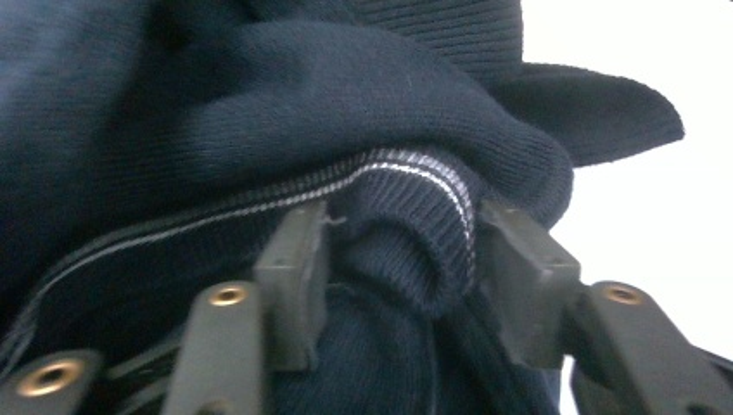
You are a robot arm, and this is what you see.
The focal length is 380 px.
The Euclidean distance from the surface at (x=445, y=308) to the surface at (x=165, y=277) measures 0.072 metres.
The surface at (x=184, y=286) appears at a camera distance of 0.098 metres.
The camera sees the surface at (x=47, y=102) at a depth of 0.079 metres.
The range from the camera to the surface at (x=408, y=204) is 0.088 metres.
